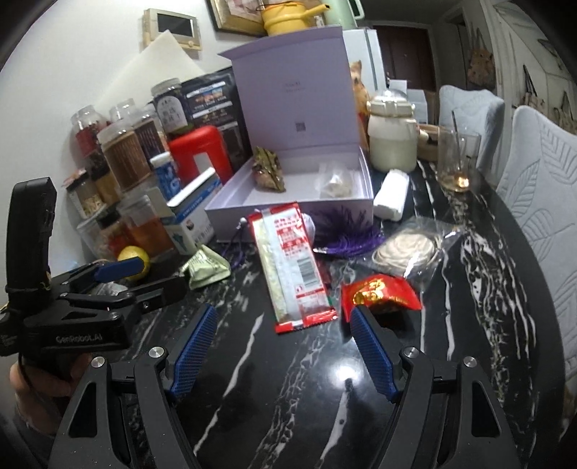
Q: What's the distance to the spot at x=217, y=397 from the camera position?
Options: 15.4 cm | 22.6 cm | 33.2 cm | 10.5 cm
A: 15.4 cm
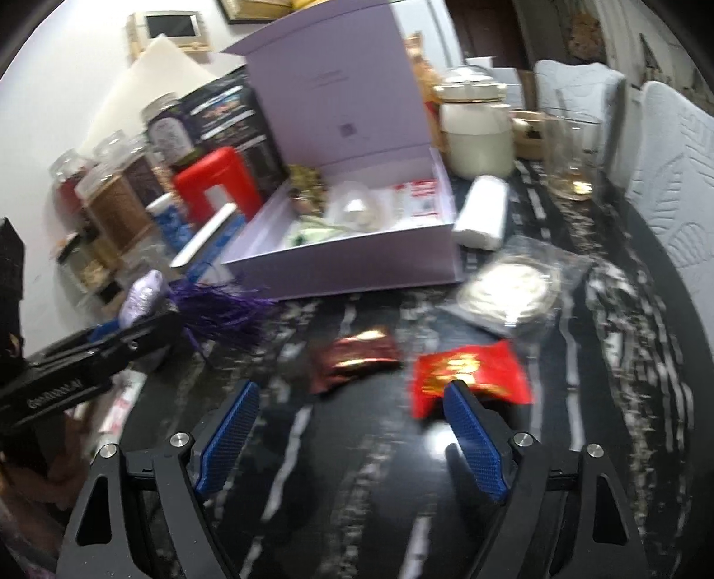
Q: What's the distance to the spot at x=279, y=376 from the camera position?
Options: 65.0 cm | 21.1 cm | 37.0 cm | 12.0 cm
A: 21.1 cm
